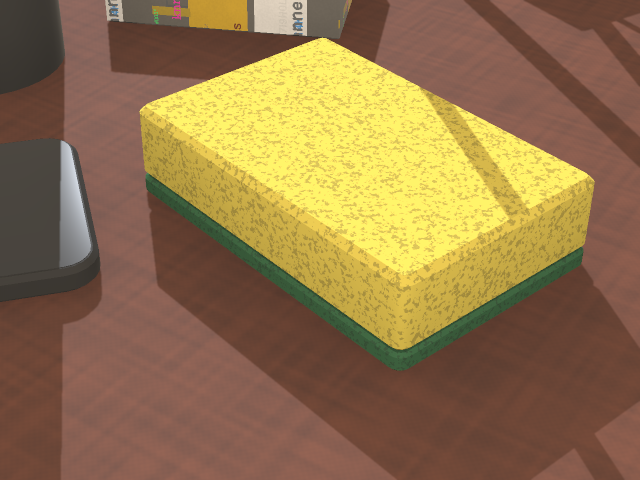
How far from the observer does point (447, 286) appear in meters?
0.307

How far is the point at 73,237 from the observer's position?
1.134 feet

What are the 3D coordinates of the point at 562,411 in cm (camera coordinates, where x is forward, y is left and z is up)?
(30.2, -5.9, -4.2)

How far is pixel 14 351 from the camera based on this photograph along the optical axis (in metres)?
0.318

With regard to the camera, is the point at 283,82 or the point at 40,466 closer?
the point at 40,466

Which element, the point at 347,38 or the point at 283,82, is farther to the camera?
the point at 347,38

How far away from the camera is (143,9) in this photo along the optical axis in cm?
47.2

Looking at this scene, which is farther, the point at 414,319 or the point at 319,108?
the point at 319,108

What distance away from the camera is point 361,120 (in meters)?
0.357

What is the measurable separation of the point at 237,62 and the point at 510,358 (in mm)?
182

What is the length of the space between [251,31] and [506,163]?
0.163 meters

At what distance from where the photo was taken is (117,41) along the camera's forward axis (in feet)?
1.523

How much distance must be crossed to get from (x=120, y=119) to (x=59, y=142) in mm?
34

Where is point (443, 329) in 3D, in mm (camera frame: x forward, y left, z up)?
(317, -32, -23)

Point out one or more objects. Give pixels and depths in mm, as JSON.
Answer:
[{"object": "sponge", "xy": [367, 196], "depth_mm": 325}]

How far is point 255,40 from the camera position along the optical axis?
0.466m

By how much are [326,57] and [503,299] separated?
10.6 cm

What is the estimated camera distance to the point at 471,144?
34.7 centimetres
